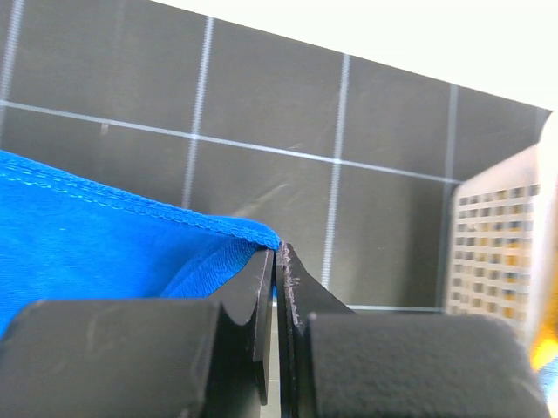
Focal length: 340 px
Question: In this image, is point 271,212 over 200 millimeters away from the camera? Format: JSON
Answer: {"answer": true}

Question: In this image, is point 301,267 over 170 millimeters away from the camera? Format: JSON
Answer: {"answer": false}

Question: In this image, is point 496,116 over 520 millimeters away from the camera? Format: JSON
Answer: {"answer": false}

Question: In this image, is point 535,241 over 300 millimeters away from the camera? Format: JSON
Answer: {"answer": false}

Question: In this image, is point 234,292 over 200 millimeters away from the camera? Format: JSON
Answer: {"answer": false}

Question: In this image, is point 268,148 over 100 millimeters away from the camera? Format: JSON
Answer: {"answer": true}

